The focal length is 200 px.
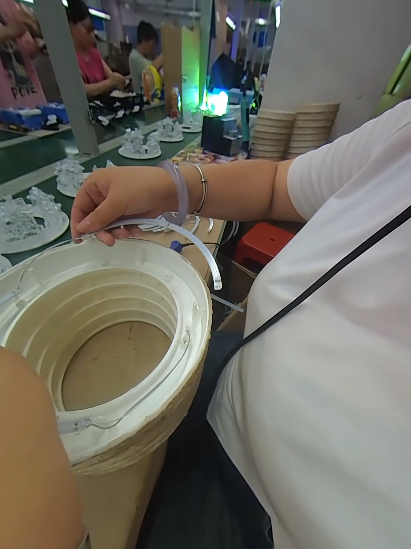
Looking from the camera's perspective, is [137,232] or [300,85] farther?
[300,85]

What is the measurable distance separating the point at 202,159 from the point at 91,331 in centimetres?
93.5

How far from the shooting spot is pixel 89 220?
218 millimetres

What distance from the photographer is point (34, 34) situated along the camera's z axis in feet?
3.488

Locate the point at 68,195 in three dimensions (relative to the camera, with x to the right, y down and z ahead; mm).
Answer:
(-427, -247, 641)

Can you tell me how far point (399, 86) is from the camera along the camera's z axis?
148.0 centimetres

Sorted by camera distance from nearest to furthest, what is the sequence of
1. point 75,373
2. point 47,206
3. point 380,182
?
point 380,182 < point 75,373 < point 47,206

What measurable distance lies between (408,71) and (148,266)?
234.6 cm

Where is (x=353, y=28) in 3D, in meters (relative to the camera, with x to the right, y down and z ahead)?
(0.718, -1.190, 0.992)

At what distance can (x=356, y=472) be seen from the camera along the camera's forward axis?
0.097 metres

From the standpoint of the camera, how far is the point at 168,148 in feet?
3.920

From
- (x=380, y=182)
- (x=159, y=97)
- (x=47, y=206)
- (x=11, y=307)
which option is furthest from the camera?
(x=159, y=97)

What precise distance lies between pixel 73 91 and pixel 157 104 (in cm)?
169.1

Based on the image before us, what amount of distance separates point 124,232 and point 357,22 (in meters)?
1.603

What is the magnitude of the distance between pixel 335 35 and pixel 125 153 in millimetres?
1172

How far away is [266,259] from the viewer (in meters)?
1.023

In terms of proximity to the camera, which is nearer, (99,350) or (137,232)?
(137,232)

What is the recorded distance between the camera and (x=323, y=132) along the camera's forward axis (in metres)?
1.105

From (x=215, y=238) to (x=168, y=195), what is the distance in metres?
0.329

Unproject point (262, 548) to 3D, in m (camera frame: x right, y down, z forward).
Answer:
(0.067, 0.317, 0.238)

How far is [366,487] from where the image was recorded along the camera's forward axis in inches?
3.65

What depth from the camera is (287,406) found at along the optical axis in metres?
0.134

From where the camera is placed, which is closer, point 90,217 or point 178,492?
point 90,217
